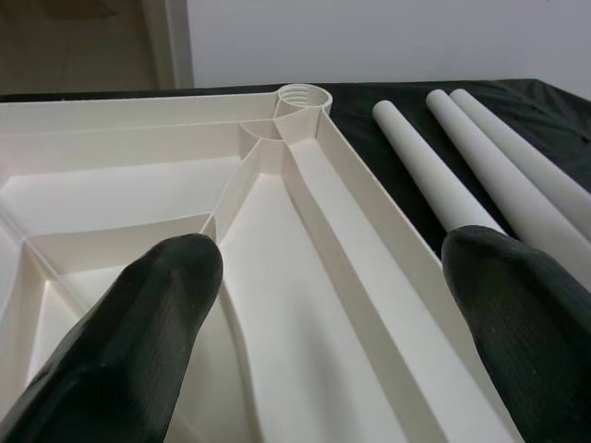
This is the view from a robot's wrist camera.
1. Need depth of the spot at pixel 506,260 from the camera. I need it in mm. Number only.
75
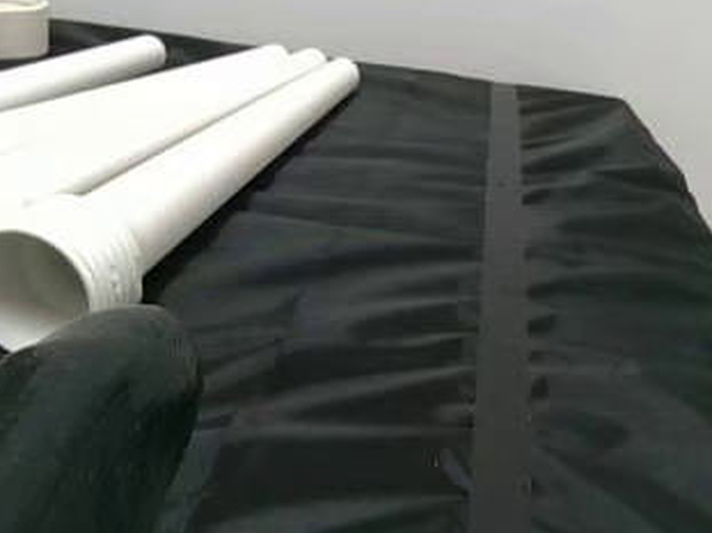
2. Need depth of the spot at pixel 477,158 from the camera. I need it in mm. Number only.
500
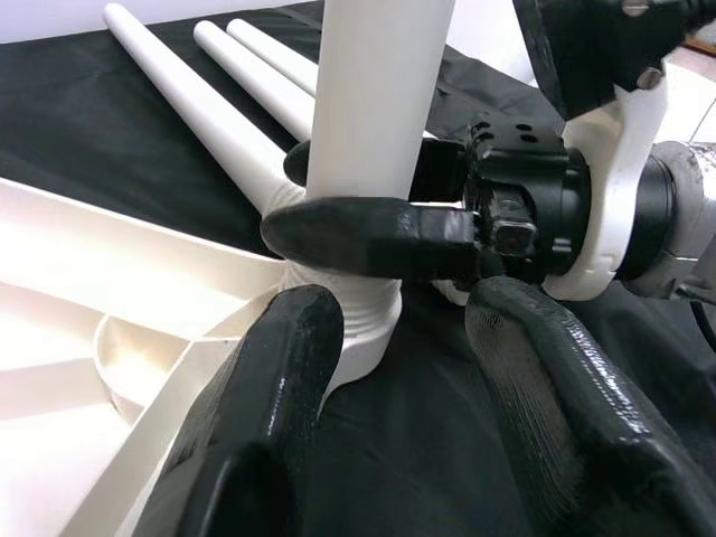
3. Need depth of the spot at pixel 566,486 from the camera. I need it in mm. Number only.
61
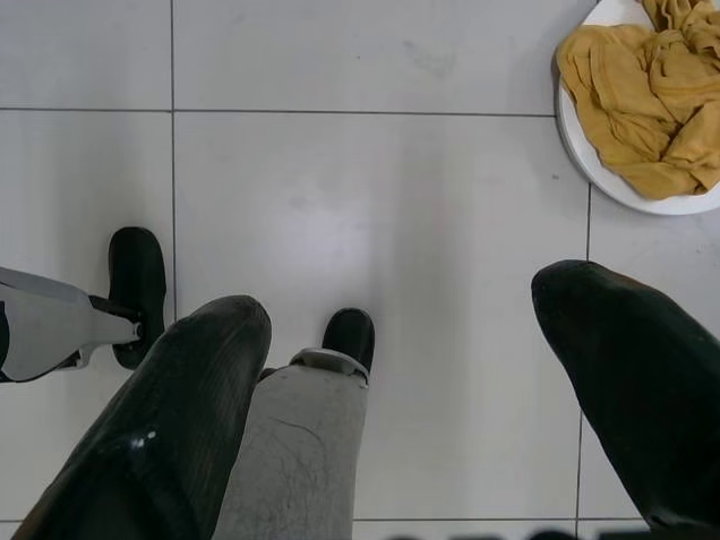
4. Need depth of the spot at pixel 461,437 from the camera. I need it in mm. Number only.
646
